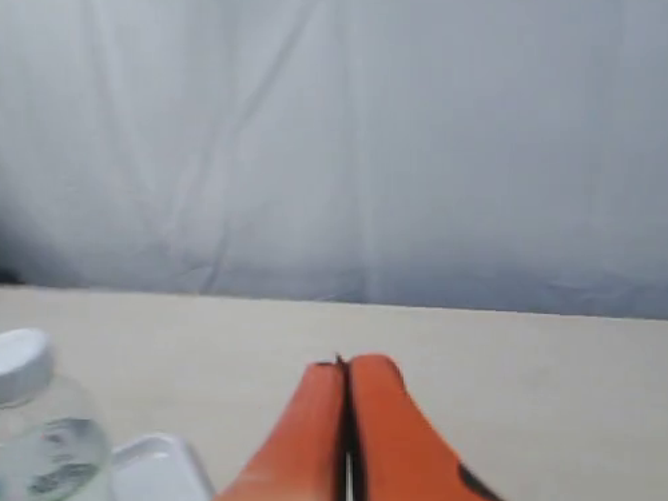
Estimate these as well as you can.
The image puts the bottle seen at <36, 474> at a depth of 369 millimeters.
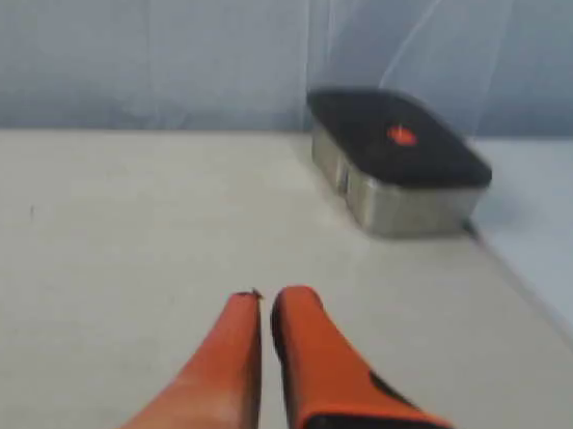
The image puts the surface at <224, 275> at a depth of 435 millimeters.
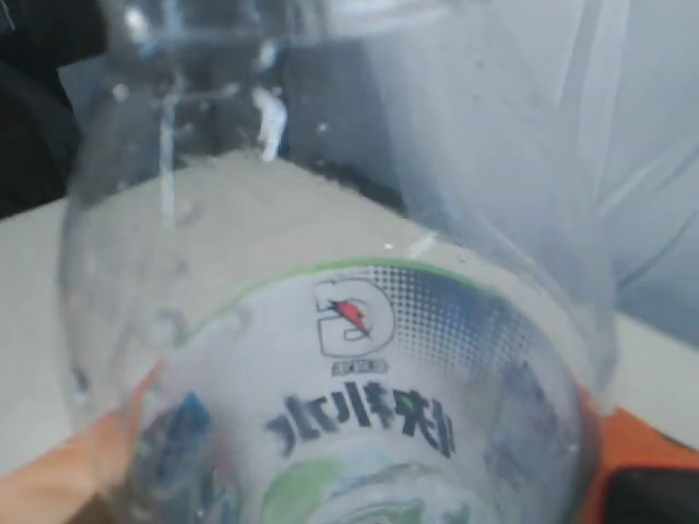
The image puts the surface at <625, 340> at a depth of 479 millimeters.
